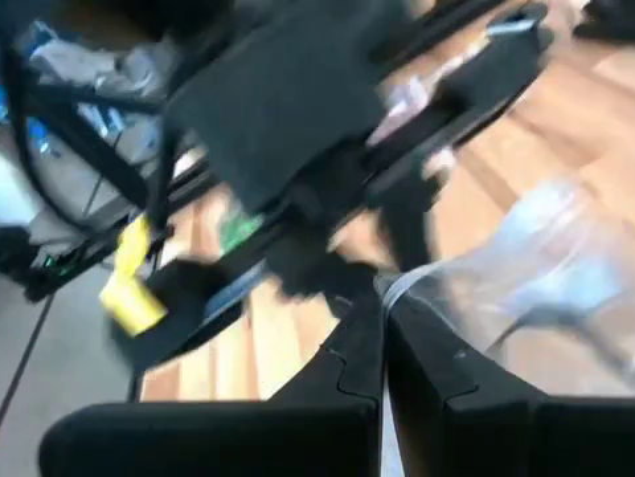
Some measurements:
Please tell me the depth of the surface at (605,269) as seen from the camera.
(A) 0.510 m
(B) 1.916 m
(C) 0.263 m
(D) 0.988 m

(C) 0.263 m

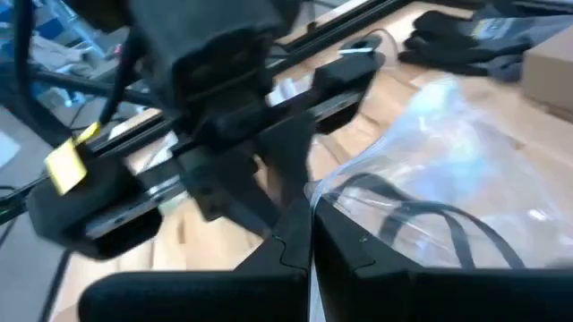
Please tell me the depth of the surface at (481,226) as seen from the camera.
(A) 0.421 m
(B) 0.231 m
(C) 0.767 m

(B) 0.231 m

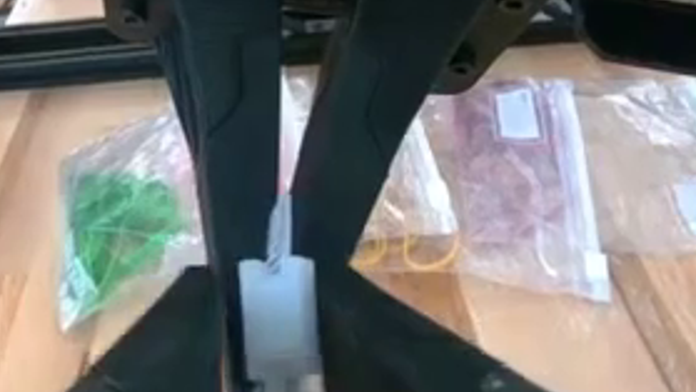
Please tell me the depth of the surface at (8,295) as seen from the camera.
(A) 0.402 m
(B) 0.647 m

(A) 0.402 m

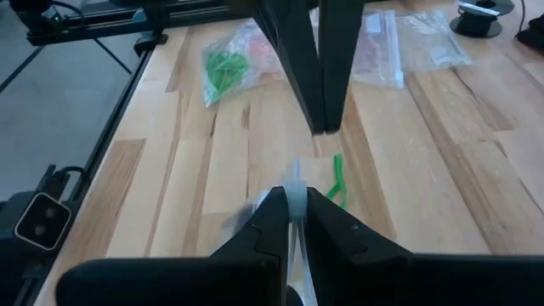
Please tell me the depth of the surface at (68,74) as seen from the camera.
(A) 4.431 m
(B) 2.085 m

(B) 2.085 m

